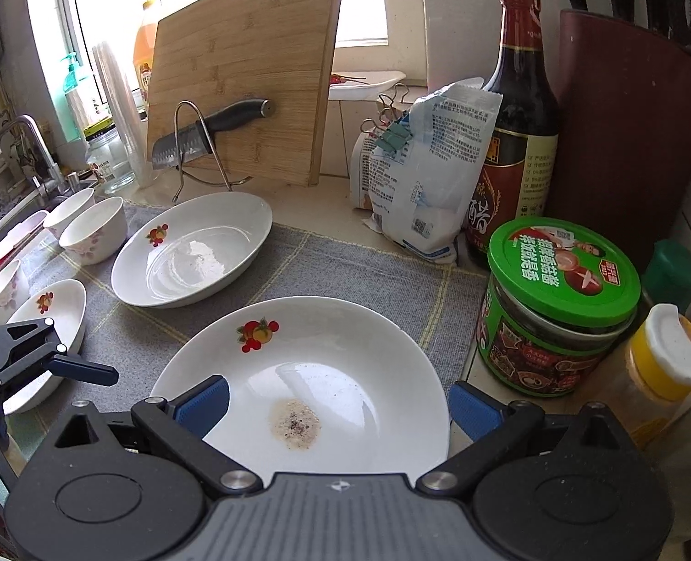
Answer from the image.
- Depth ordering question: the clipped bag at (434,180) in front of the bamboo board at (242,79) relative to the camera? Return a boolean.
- True
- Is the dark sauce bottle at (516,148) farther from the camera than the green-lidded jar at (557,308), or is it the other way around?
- The dark sauce bottle sits farther back.
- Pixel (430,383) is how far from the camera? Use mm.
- Close to 160 millimeters.
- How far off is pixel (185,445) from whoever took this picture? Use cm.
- Close to 6.1 centimeters.
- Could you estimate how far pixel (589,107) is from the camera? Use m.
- About 0.164 meters from the camera.
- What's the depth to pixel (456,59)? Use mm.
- Roughly 272 millimeters from the viewpoint.
